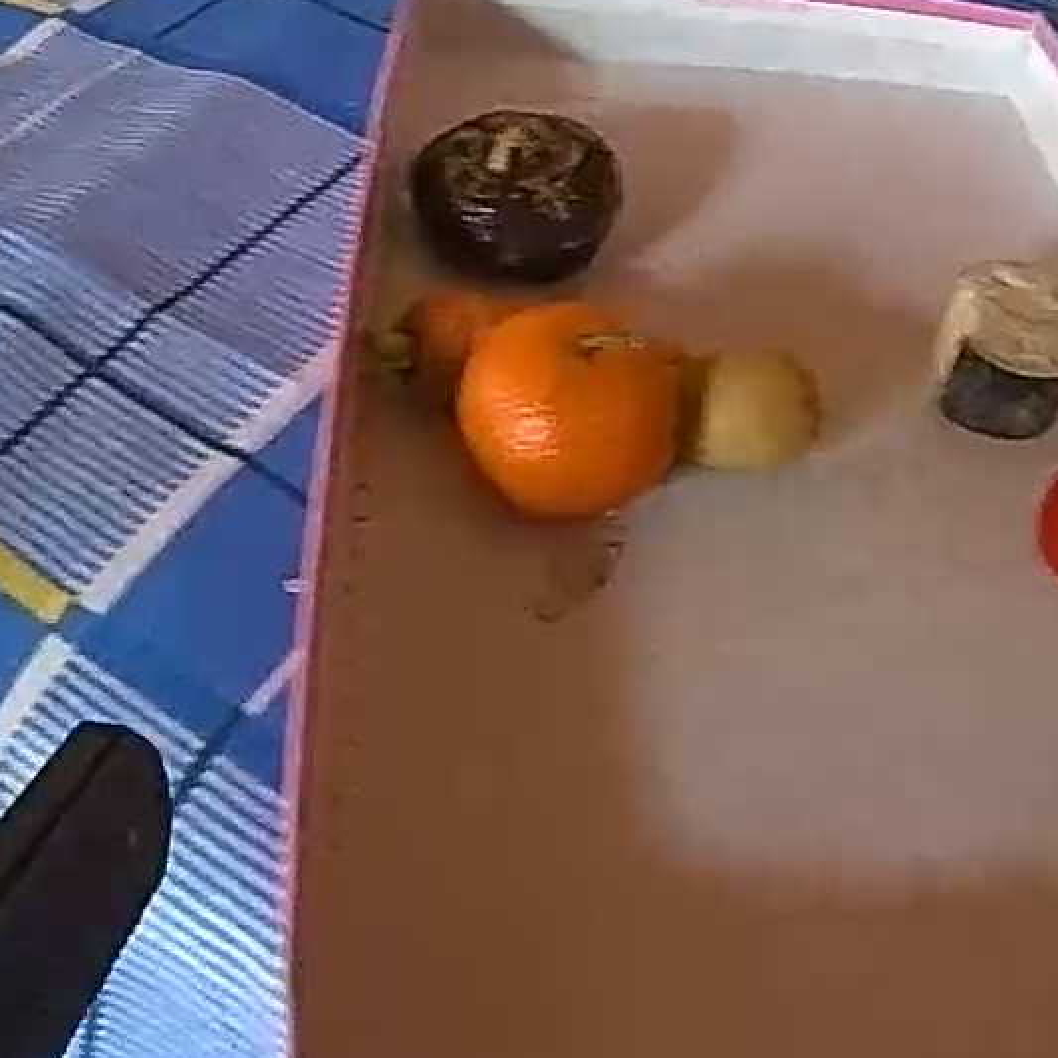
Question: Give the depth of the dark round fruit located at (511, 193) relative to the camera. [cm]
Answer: 25.5

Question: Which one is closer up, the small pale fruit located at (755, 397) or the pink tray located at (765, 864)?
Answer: pink tray

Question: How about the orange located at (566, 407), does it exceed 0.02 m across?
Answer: Yes

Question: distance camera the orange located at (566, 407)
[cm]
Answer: 20.1

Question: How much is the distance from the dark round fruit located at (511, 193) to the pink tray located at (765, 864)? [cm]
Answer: 14.5

